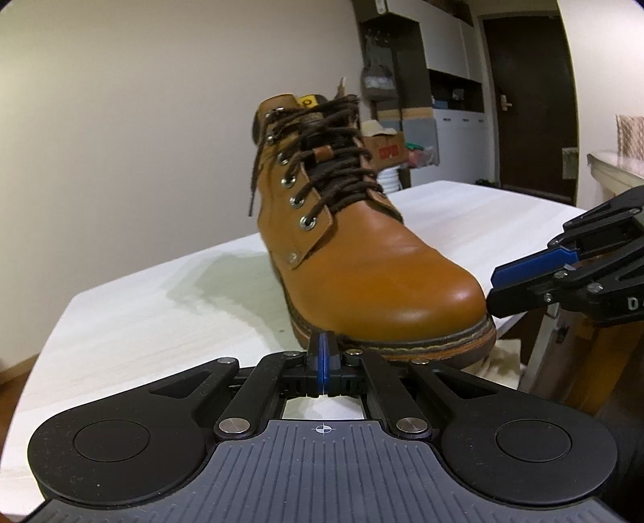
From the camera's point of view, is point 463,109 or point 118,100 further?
point 463,109

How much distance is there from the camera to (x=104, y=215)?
54.05 inches

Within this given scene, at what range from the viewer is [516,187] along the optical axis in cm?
282.3

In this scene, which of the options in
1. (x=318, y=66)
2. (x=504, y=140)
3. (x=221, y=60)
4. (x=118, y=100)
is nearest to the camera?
(x=118, y=100)

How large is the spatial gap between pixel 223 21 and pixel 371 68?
46.97 inches

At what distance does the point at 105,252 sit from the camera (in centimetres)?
143.3

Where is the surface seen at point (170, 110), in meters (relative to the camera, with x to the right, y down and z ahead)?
(-0.869, -0.874, 1.427)

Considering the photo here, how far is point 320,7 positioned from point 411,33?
78.7 centimetres

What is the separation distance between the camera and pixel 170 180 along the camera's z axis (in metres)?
1.571

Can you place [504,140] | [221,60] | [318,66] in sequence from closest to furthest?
[221,60] < [318,66] < [504,140]

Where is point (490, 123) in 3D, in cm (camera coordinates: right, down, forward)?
(183.4, -152.1, 268.8)

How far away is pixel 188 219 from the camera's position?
1705mm

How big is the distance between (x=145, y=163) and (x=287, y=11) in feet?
4.709

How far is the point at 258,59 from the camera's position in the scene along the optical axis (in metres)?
1.619

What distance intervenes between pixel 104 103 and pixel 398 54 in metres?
2.257

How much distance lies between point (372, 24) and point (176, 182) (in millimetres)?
1998

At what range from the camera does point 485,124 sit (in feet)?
8.742

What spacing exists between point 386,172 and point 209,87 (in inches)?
52.96

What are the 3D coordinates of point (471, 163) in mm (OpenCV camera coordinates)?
(1473, -987, 2636)

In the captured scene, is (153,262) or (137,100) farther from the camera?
(153,262)

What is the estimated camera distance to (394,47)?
2085 millimetres

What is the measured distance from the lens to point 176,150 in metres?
1.533

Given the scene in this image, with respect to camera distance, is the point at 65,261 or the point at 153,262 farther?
the point at 153,262
